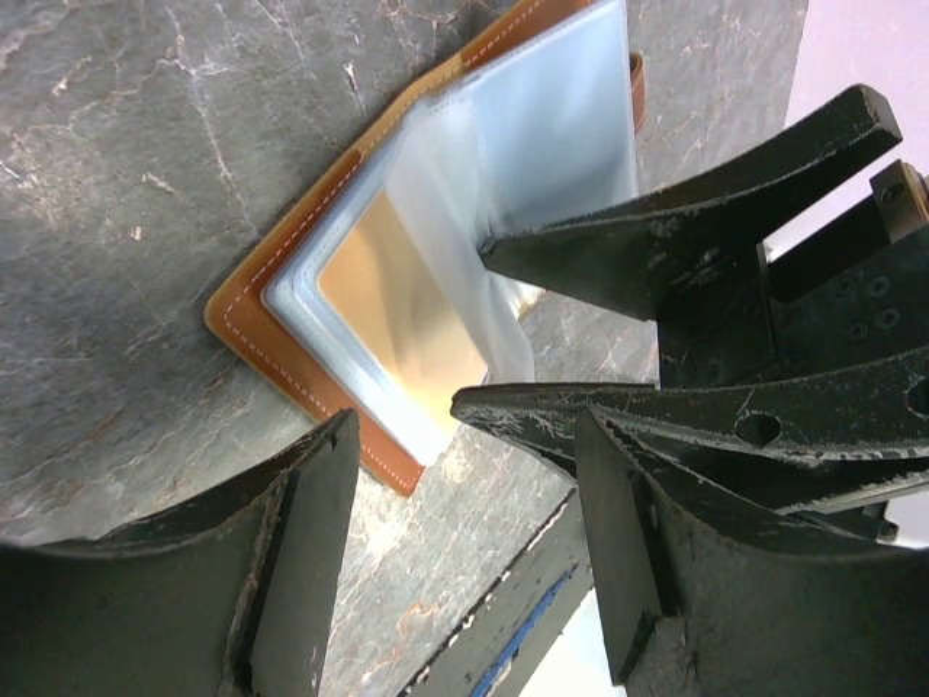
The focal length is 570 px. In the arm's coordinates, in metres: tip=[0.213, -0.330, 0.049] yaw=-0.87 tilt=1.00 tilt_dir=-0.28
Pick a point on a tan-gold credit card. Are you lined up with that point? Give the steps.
Tan-gold credit card: at (397, 310)
Where the gripper would land, going straight down: (375, 390)
Error right in the image ~ 0.009 m
Error up in the image ~ 0.023 m
Image right, in the arm's axes = (cos(yaw), sin(yaw)) = (cos(-0.87), sin(-0.87)) = (0.645, -0.764)
Image up, in the arm's axes = (-sin(yaw), cos(yaw)) = (0.764, 0.645)
Move = error right * image right + error up * image up = 0.009 * (0.645, -0.764) + 0.023 * (0.764, 0.645) = (0.023, 0.008) m
New position = tip + move = (0.213, -0.330) + (0.023, 0.008) = (0.236, -0.322) m
Distance to move = sqrt(0.023**2 + 0.008**2) = 0.024 m
Lined up (within 0.02 m)? 0.024 >= 0.02, so no
